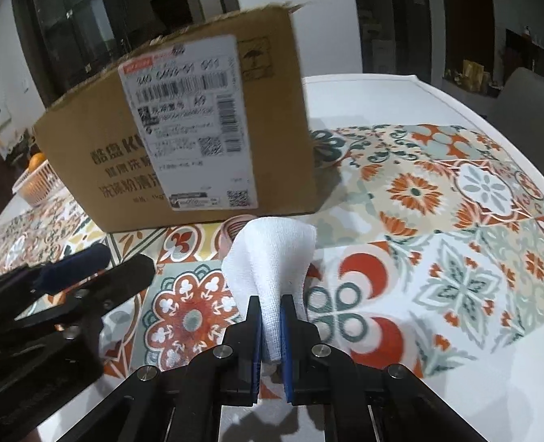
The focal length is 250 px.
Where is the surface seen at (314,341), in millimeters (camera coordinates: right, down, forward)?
(16, 43, 82)

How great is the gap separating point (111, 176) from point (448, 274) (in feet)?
0.854

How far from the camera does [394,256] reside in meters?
0.153

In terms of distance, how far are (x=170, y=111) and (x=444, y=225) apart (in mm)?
210

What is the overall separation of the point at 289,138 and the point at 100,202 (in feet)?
0.587

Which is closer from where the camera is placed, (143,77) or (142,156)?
(143,77)

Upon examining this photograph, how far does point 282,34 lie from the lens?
0.099 meters

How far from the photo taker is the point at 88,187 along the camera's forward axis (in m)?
0.178

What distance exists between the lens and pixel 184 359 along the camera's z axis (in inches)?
5.04

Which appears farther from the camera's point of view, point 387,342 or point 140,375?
point 387,342

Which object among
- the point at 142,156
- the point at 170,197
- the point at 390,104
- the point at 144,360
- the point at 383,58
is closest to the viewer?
the point at 144,360

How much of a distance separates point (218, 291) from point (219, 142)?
97mm

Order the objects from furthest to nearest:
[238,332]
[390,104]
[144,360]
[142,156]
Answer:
1. [390,104]
2. [142,156]
3. [144,360]
4. [238,332]

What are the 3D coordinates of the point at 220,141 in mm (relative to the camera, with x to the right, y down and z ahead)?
(-32, -50, 148)

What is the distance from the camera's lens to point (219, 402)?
0.057 meters

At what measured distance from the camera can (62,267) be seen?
10.5 cm

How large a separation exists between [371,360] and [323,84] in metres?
0.493

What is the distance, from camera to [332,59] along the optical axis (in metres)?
1.096

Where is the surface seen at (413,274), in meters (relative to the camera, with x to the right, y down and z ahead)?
(0.092, 0.034, 0.141)

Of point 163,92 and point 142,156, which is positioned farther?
point 142,156

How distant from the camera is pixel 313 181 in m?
0.172

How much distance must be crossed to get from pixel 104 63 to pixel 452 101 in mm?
1814

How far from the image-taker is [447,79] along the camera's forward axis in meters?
1.558
